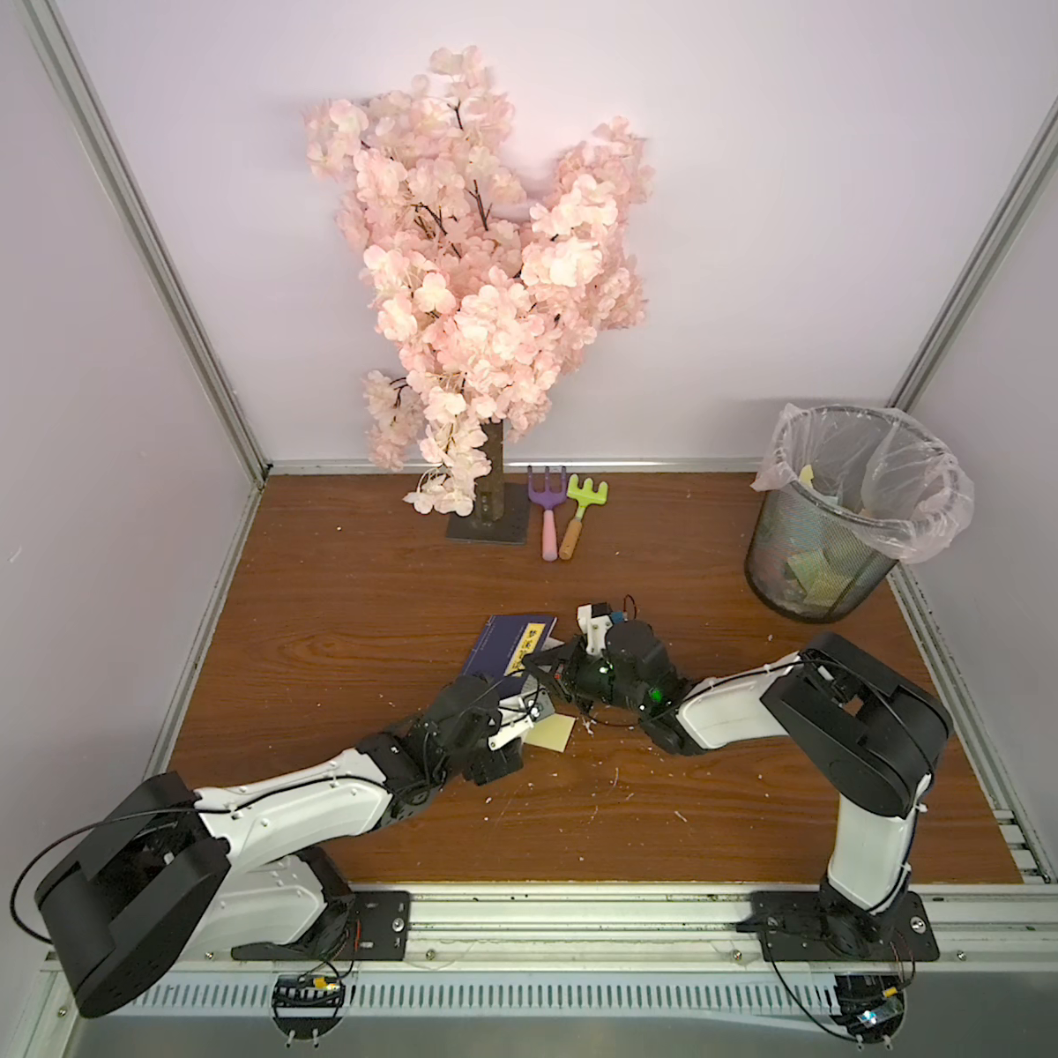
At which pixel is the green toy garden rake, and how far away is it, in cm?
(583, 497), 118.7 cm
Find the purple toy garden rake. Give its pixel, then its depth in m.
(547, 498), 1.187 m
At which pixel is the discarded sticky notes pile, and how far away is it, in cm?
(823, 585), 91.7 cm
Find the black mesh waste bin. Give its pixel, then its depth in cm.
(806, 559), 94.1 cm
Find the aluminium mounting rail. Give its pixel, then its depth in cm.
(466, 955), 74.0 cm
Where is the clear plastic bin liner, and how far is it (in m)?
(883, 476), 0.949 m
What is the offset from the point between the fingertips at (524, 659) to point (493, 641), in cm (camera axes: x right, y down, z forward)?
-4.7, -1.1, 7.5
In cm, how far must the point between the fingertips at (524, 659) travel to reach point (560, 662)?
10.2
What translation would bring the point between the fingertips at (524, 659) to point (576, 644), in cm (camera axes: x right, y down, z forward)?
6.8, -3.4, -7.5
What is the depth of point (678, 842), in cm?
81.3
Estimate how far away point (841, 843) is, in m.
0.607
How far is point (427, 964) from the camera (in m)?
0.731
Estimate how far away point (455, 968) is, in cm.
73.1
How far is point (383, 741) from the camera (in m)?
0.655
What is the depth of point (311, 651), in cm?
99.3
